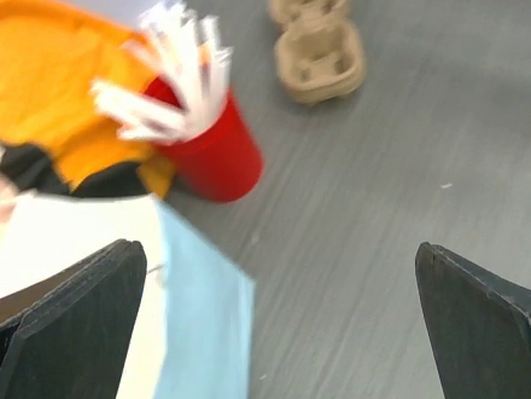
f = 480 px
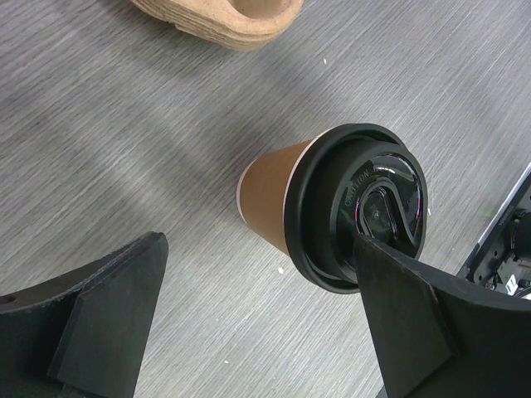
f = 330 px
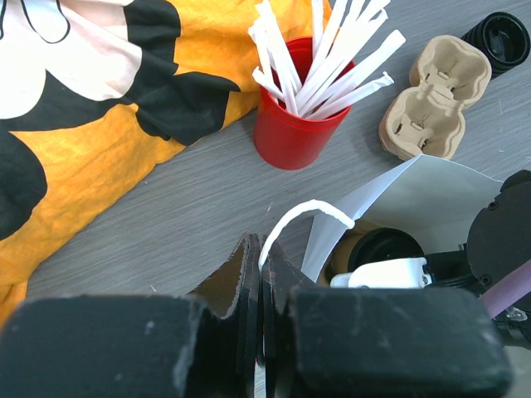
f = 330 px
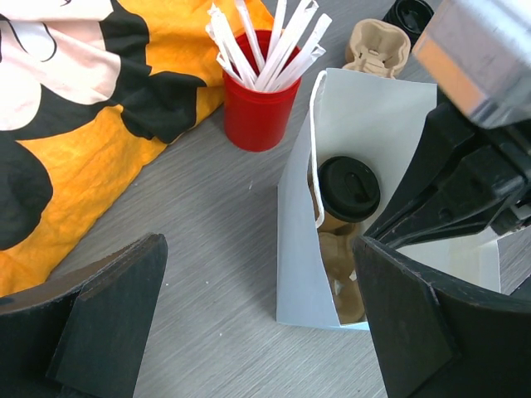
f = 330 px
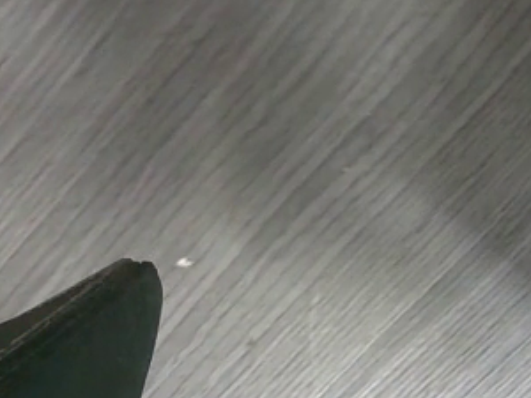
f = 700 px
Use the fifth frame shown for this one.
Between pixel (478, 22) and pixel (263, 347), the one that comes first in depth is pixel (478, 22).
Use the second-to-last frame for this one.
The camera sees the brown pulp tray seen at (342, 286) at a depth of 46.7 centimeters.
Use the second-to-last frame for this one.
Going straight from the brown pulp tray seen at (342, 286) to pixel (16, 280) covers 41.8 centimeters.
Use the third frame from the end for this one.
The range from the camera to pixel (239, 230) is 45.4 centimeters.
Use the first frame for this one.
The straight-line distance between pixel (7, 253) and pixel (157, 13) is 28.0 centimeters.
